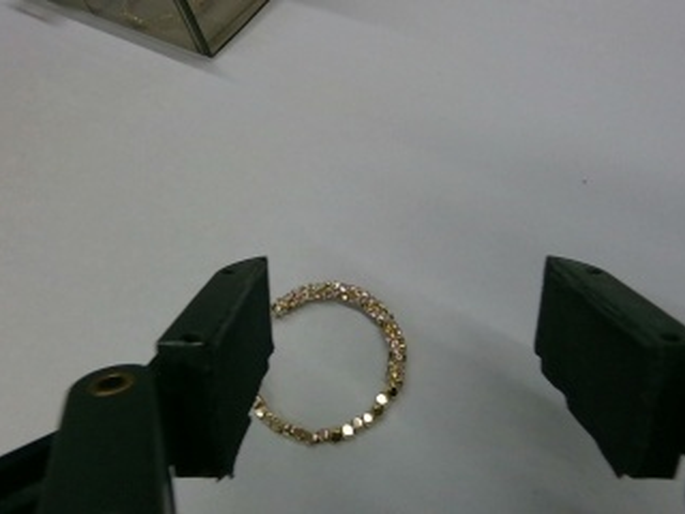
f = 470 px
From where this photo was taken, how far away is pixel (683, 183) (cm)?

Approximately 14.2 cm.

Out of pixel (212, 183) and pixel (206, 418), which is closer in?

Pixel (206, 418).

is pixel (157, 150) further away than 30 cm from cam
True or false?

False.

what is distance of pixel (131, 253) to the camera
(in cm)

Approximately 15.5 cm.

